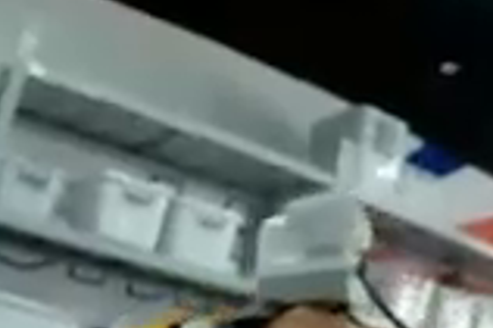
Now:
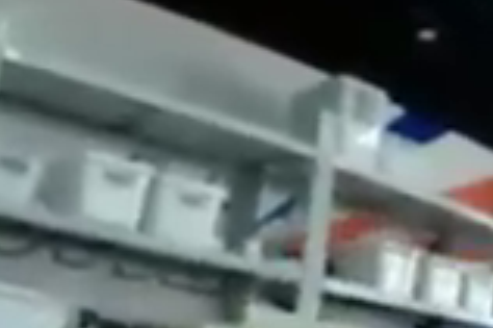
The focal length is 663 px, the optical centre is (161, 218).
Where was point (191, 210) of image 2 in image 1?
[208, 234]
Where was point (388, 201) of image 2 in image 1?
[404, 233]
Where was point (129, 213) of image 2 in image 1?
[146, 234]
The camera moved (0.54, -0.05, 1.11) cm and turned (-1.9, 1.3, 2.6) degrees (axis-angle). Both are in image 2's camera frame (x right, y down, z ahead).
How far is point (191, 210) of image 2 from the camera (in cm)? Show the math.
Same point in image 1: (208, 234)
Lens distortion: small
Without the rotation = (208, 234) rotated by (1.9, -1.3, -2.6) degrees = (193, 210)
Parallax in x = 193 - 191 = 2 px, too small to triangulate
Depth ≈ 259.1 cm
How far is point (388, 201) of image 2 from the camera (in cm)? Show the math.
Same point in image 1: (404, 233)
Lens distortion: too large to triangulate
Depth ≈ 306.9 cm
